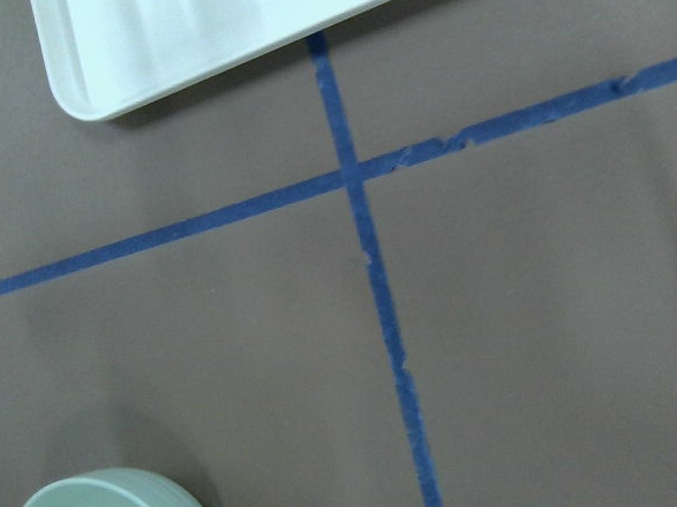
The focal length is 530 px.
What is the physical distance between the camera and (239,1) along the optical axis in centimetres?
29.3

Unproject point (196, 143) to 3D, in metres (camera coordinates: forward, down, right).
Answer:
(0.310, -0.064, -0.083)

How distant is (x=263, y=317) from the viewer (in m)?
0.303

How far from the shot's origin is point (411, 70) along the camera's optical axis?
26.8cm

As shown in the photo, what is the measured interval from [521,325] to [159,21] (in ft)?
0.864

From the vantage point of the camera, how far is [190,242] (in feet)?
1.035

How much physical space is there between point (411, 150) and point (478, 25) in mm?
66

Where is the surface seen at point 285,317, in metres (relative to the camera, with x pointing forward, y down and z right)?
(0.298, 0.036, -0.030)

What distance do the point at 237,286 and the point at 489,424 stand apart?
0.155 meters

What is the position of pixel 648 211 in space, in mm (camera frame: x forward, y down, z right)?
(238, -19, 139)

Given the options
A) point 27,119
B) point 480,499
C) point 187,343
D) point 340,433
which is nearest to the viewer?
point 480,499

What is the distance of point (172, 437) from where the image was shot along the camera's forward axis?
1.075 feet

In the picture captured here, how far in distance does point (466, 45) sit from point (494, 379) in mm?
165

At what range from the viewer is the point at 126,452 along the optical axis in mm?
339

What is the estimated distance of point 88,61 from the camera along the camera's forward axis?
32.9 centimetres

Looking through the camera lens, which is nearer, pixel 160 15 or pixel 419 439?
pixel 419 439

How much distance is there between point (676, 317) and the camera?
0.237m

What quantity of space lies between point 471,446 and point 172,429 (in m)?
0.179

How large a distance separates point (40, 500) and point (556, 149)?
1.073 ft

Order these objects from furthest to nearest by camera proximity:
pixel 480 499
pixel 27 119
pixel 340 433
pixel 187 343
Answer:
pixel 27 119, pixel 187 343, pixel 340 433, pixel 480 499

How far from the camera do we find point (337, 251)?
11.27 inches

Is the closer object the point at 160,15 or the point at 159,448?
the point at 160,15
